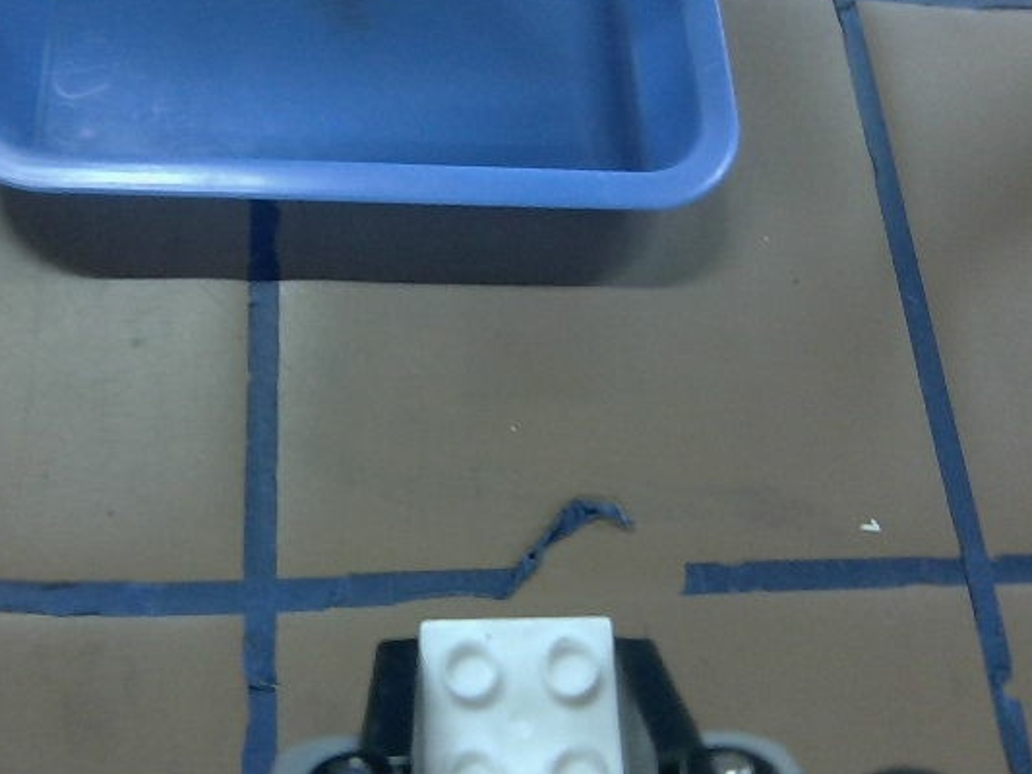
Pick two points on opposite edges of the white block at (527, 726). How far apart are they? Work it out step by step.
Actual size ≈ 3.1 cm
Opposite edges: (418, 728), (619, 726)
Size in the image = sqrt((619 - 418)^2 + (728 - 726)^2) = 201 px
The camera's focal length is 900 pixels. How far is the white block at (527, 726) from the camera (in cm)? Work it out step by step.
Depth = focal length * actual size / size in the image = 900 * 3.1 / 201 = 13.9 cm
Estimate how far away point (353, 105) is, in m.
0.333
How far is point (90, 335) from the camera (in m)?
0.292
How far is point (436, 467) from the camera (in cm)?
29.3
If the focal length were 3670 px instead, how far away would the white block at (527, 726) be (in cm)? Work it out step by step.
Depth = focal length * actual size / size in the image = 3670 * 3.1 / 201 = 56.6 cm
